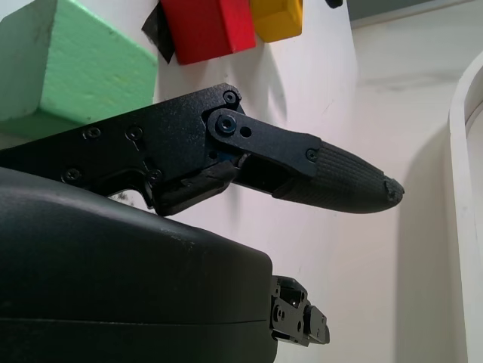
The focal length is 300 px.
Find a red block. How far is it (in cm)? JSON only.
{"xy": [208, 29], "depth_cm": 19.9}
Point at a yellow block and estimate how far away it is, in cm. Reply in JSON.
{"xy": [277, 18], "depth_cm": 30.7}
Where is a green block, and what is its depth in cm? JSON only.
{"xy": [72, 73], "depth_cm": 10.8}
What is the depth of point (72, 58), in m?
0.108
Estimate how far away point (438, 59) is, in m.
0.860
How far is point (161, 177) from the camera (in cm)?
8.1
